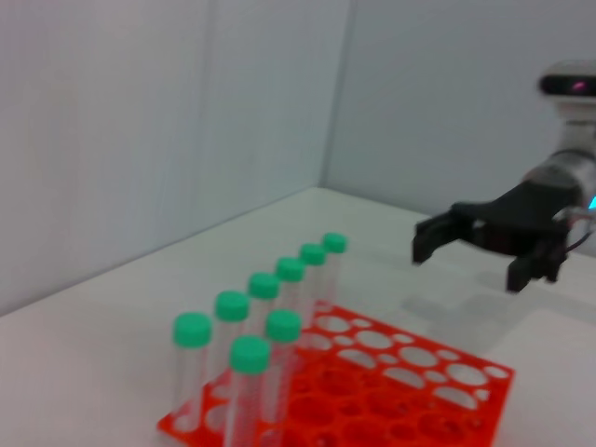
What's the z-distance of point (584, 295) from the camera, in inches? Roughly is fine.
Estimated at 29 inches.
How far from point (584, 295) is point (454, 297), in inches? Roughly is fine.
Looks like 8 inches.
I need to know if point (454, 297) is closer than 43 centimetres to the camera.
nope
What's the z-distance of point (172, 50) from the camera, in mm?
576 millimetres from the camera.
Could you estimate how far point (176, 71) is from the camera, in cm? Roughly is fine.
Close to 59 centimetres.
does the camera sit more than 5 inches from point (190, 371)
yep
